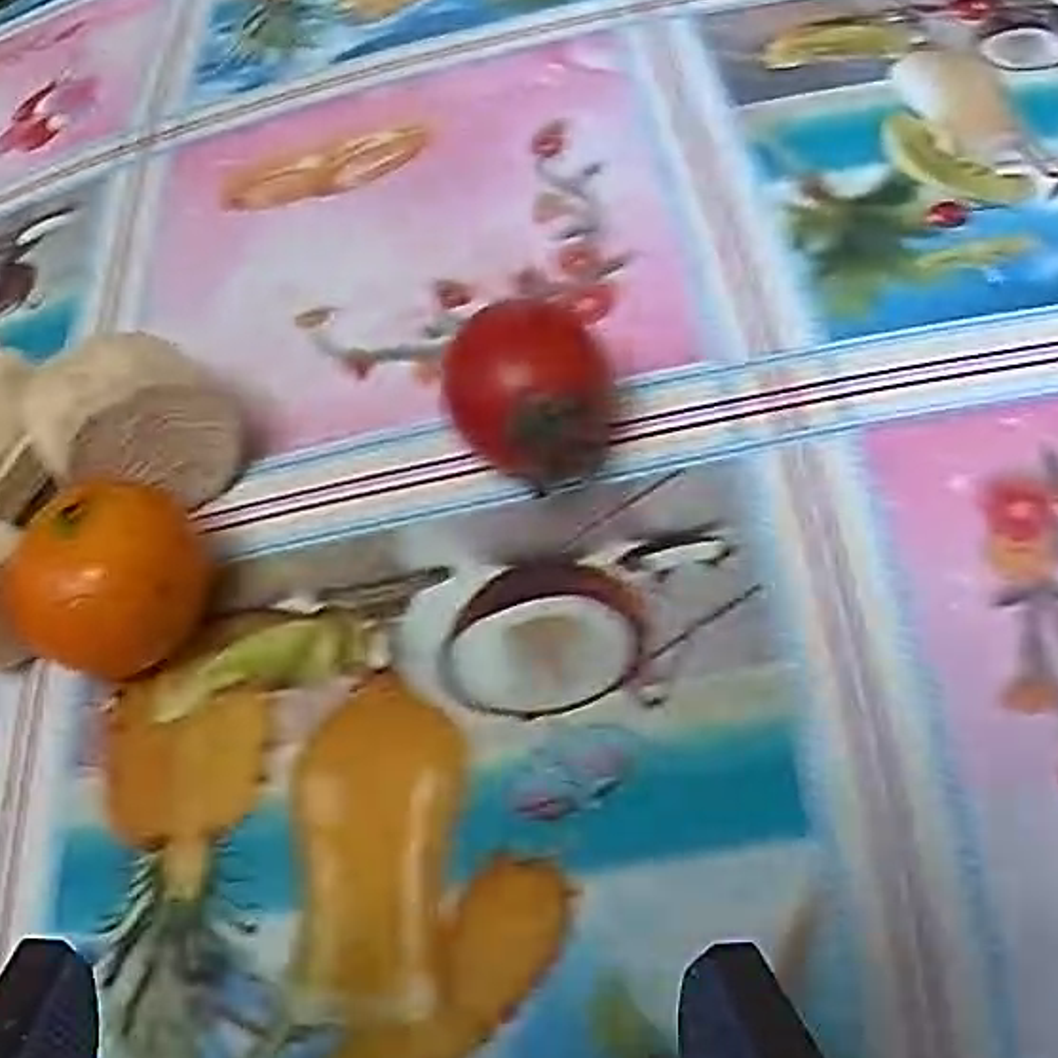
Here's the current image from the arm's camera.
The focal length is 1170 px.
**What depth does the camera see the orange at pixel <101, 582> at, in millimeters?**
About 189 millimeters.

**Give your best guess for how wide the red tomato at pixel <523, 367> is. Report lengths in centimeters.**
About 2.8 centimeters.

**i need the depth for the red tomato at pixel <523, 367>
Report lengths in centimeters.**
About 18.4 centimeters.

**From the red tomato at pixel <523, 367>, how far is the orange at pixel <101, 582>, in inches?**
About 3.0 inches.

